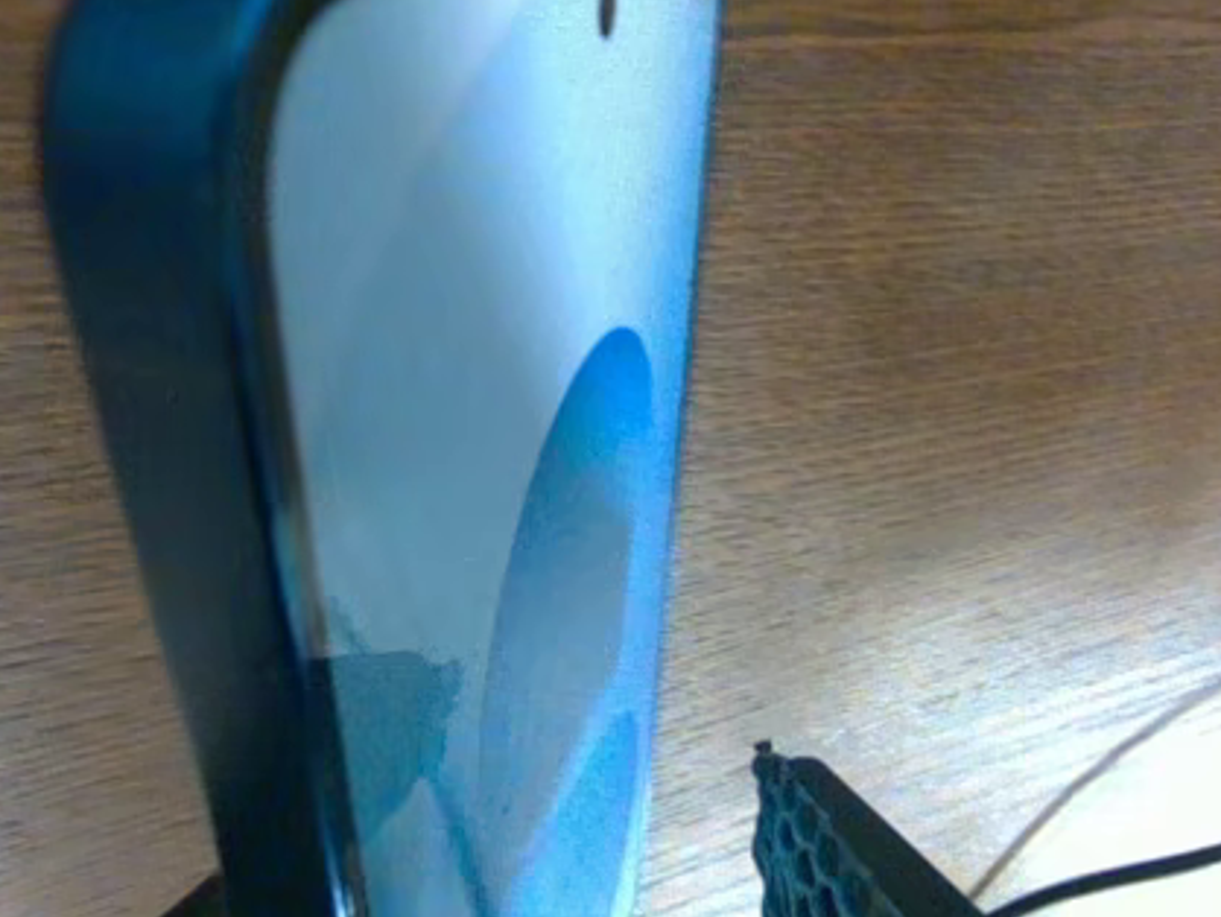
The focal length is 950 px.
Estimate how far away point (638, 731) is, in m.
0.144
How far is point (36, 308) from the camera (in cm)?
8.4
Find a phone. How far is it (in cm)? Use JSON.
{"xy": [375, 132], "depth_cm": 7.6}
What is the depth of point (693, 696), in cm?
14.8
